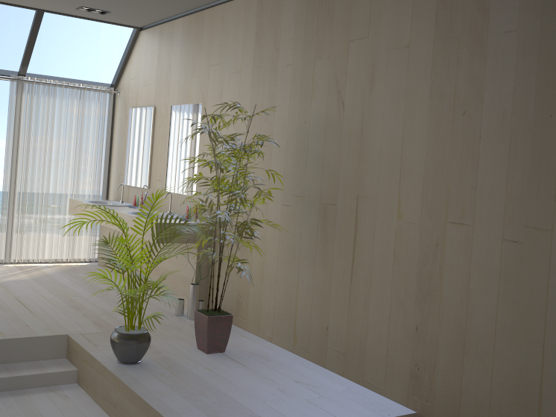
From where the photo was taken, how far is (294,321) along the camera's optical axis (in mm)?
4776

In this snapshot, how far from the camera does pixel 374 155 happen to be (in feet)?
13.6

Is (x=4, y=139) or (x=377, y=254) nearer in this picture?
(x=377, y=254)

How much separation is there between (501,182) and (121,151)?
5.15 meters

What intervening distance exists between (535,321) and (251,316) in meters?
2.48

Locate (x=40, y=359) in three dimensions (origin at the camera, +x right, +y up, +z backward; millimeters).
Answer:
(-1673, -1065, -4632)

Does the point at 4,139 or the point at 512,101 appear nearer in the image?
the point at 512,101

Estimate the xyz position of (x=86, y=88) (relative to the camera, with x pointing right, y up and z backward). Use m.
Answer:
(-2.22, 1.39, -7.47)

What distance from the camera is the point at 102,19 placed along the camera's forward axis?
22.7ft

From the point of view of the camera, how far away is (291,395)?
3.90 meters

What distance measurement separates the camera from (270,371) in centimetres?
431

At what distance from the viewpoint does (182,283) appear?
5.93 metres

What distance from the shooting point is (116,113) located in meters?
7.76

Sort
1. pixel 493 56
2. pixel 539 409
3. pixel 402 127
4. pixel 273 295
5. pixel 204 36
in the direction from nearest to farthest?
pixel 539 409
pixel 493 56
pixel 402 127
pixel 273 295
pixel 204 36

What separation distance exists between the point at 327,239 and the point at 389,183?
68 centimetres

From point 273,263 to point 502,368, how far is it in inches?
79.8

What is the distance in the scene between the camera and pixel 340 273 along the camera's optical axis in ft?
14.4

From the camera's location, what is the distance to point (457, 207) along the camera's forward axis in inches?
142

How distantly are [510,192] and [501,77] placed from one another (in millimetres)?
588

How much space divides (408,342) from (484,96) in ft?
4.73

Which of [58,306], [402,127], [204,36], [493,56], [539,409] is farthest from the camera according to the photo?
[204,36]

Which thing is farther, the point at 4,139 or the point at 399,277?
the point at 4,139

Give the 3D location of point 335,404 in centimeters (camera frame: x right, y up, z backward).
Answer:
(32, -110, -382)
